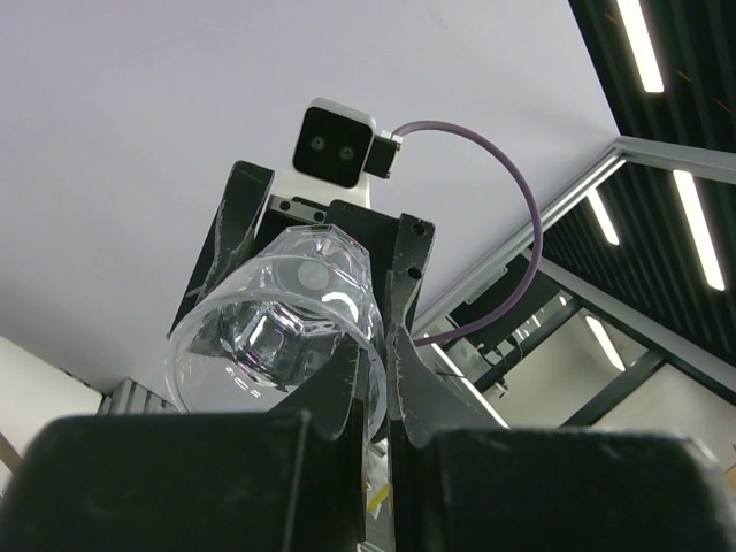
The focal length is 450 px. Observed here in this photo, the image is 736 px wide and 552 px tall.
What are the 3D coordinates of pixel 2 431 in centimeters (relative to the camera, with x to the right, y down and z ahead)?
(-40.8, 17.0, 48.9)

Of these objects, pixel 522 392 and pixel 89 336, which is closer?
pixel 89 336

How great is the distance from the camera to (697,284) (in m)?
3.388

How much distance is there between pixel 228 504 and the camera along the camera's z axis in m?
0.030

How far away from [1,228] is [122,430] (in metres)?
0.730

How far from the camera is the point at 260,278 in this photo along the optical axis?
13.5 centimetres

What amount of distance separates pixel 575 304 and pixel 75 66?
17.914ft

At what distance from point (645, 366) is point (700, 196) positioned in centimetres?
231.7

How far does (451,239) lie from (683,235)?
3.057 meters

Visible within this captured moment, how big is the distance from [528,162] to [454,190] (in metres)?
0.150

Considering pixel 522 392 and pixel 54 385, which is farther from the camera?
pixel 522 392

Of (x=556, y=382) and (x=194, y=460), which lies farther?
(x=556, y=382)

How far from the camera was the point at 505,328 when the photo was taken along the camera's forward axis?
3.150ft

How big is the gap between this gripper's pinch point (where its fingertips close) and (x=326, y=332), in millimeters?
30

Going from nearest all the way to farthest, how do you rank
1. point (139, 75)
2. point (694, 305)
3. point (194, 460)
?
point (194, 460) < point (139, 75) < point (694, 305)

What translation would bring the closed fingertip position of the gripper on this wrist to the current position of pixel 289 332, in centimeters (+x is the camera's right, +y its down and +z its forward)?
(-3.3, 0.2, 1.9)

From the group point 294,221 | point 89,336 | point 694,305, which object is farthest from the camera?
point 694,305

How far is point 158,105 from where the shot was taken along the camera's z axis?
1.931 feet

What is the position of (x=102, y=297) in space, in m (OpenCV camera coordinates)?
(-0.405, 0.031, 0.665)

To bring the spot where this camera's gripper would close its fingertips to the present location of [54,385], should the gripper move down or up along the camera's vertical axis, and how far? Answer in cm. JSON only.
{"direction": "down", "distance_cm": 12.7}

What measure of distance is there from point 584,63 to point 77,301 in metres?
0.892

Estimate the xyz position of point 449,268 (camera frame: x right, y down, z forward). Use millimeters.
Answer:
(141, -15, 843)

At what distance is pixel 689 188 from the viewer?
8.741 feet

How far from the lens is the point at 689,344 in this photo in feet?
13.532

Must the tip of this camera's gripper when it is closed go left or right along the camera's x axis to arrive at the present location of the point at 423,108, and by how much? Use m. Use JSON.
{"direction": "right", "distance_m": 0.077}

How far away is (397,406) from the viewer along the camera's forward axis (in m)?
0.080

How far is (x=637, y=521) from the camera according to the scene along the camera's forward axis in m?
0.029
